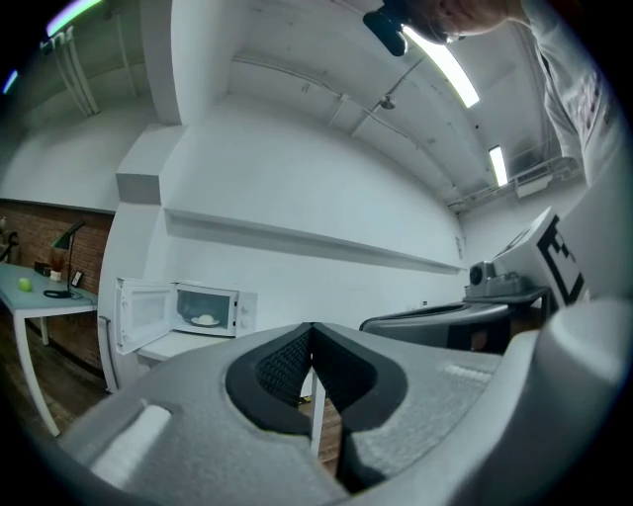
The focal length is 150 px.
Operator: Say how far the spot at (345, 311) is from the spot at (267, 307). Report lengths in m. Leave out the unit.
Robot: 0.71
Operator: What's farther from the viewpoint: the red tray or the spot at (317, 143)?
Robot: Not found.
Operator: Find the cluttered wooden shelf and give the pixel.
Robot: Can't see any cluttered wooden shelf.
